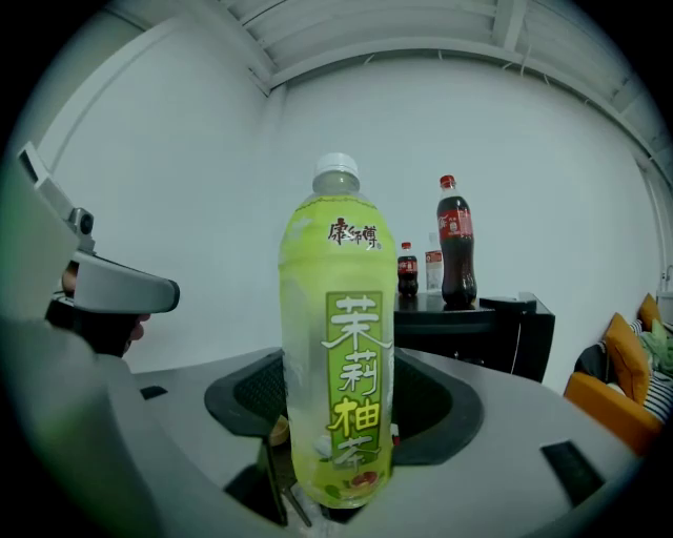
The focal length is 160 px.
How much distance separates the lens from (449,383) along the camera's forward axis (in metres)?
0.044

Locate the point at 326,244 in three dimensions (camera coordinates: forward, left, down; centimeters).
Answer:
(6.1, 0.4, -1.0)

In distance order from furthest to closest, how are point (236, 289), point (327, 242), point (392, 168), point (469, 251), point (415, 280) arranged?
point (236, 289)
point (392, 168)
point (415, 280)
point (469, 251)
point (327, 242)

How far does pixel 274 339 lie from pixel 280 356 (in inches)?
32.21

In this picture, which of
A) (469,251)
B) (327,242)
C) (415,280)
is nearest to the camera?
(327,242)

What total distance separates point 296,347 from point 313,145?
1.008 meters

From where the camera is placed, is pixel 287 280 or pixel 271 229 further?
pixel 271 229

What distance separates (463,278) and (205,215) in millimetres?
950

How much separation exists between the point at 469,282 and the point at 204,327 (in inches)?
36.46

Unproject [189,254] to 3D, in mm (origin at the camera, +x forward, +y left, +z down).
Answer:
(537, 639, -61)

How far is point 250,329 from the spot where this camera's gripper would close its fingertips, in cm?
87.0

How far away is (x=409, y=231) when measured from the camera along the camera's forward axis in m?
0.591

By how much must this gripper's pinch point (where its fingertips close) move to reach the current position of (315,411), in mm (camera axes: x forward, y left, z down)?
(-51, 3, 9)

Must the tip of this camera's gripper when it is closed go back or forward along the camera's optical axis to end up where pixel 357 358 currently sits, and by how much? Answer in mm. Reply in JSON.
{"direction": "back", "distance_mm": 50}

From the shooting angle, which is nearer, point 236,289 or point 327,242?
point 327,242

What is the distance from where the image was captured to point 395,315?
21.8 cm

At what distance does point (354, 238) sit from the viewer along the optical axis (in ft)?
0.205

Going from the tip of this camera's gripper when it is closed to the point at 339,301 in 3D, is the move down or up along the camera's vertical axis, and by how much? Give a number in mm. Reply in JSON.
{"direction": "up", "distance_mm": 41}

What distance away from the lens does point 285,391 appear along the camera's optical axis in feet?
0.221

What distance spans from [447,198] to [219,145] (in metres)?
1.074

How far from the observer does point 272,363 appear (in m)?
0.064

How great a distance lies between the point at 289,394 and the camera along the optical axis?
0.211 ft

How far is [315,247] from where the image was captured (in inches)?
2.42

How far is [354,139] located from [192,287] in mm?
1047

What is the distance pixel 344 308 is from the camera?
0.059m

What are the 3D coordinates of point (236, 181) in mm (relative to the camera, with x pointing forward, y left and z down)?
(751, 585, -504)

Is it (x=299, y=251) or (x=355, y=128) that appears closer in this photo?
(x=299, y=251)
